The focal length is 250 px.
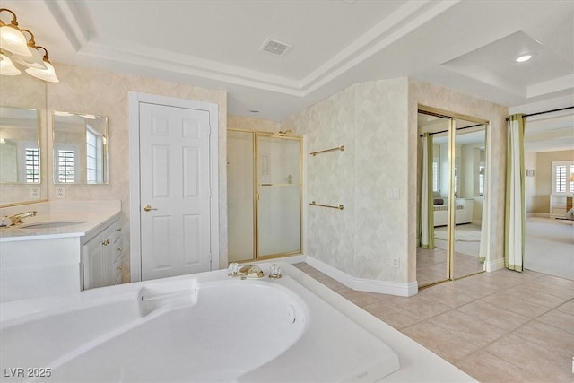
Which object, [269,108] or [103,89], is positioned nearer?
[103,89]

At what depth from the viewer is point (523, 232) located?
3309mm

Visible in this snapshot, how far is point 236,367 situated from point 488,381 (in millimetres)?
1504

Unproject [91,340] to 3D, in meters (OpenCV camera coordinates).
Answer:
(-0.98, 0.75, 1.24)

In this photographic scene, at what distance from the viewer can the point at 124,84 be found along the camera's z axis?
2469mm

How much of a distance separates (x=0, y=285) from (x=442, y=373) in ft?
6.75

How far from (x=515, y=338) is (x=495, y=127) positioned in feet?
8.94

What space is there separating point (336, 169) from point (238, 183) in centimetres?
142

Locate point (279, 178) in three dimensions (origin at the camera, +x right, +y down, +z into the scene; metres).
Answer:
(-0.12, -0.21, 3.83)

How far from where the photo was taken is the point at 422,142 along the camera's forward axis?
2.99 meters

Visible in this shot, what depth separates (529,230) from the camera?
596 cm

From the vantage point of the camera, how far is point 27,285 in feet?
4.32

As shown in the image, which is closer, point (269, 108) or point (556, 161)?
point (269, 108)

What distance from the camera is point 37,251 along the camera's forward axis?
1.32m

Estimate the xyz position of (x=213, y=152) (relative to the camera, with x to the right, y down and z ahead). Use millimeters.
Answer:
(-854, -456, 2848)

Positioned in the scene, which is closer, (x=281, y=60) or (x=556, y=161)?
(x=281, y=60)

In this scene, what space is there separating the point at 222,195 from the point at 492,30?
278cm

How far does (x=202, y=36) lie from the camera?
2082mm

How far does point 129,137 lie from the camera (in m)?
2.48

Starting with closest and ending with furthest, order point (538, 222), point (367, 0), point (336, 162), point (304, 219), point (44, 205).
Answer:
point (367, 0), point (44, 205), point (336, 162), point (304, 219), point (538, 222)

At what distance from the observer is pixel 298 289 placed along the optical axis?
146 cm

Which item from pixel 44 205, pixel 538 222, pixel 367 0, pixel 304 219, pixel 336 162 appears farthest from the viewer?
pixel 538 222

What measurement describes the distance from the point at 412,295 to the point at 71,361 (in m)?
2.75
